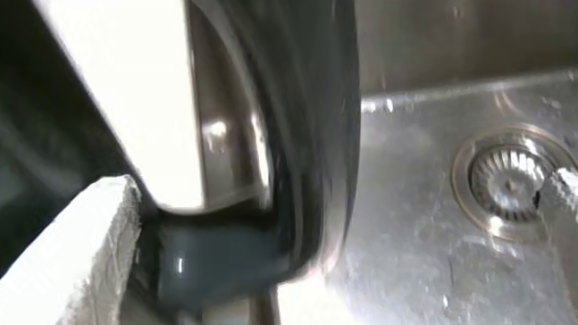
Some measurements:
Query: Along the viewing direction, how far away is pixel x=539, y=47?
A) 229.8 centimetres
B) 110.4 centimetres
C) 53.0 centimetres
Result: C
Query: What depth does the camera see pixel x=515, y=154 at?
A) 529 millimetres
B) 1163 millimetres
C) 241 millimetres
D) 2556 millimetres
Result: A
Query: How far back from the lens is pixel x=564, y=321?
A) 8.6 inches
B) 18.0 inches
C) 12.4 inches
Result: B
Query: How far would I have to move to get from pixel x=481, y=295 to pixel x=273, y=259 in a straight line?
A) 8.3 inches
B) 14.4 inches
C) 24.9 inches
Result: B
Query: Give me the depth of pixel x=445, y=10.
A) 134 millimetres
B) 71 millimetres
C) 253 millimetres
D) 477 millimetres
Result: D
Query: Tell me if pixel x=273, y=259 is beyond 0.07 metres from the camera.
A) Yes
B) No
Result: A
